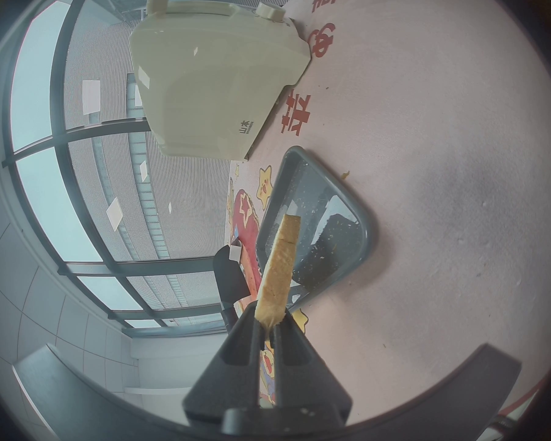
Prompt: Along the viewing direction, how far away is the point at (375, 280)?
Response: The camera sees the point at (375, 280) at a depth of 8.0 cm.

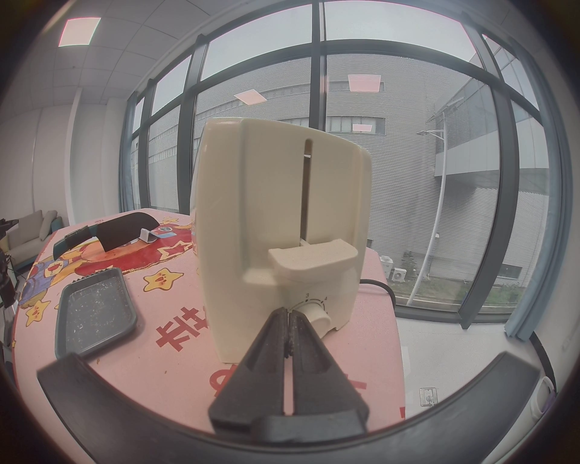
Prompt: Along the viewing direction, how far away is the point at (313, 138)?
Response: The camera sees the point at (313, 138) at a depth of 7.9 cm.

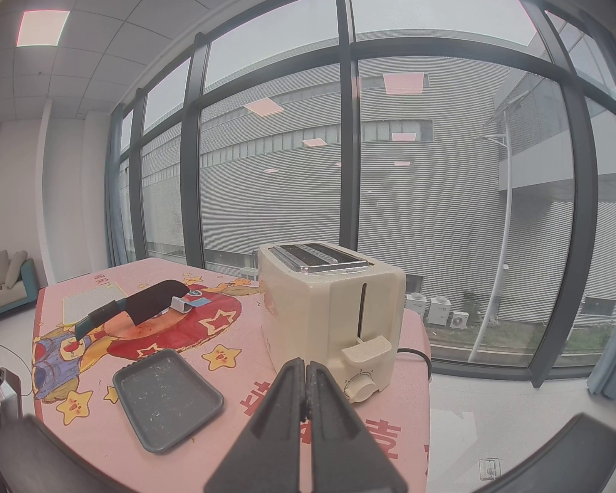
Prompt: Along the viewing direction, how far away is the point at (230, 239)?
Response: The camera sees the point at (230, 239) at a depth of 166.8 cm.

